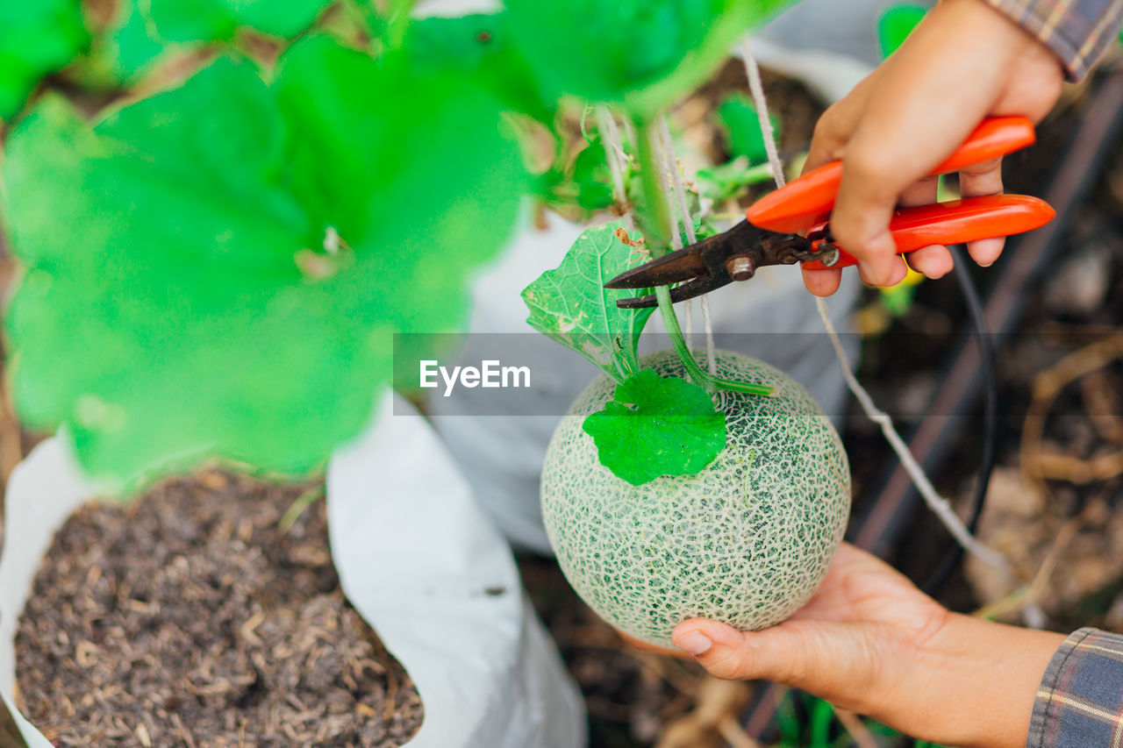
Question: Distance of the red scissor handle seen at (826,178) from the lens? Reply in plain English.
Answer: The red scissor handle seen at (826,178) sits about 37.5 centimeters away.

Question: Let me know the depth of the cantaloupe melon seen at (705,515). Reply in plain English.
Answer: I'd say 41.1 centimeters.

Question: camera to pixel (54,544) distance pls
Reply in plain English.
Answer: That's 61.0 centimeters.

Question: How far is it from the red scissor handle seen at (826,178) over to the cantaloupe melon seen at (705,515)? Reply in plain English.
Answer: Best guess: 14.4 centimeters.

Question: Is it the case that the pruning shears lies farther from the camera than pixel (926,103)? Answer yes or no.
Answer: yes

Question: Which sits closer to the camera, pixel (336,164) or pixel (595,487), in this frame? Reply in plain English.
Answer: Pixel (595,487) sits closer.

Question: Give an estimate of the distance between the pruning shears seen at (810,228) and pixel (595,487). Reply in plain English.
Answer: Straight line: 14.2 centimeters.

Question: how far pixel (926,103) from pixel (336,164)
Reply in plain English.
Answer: About 27.9 centimeters.

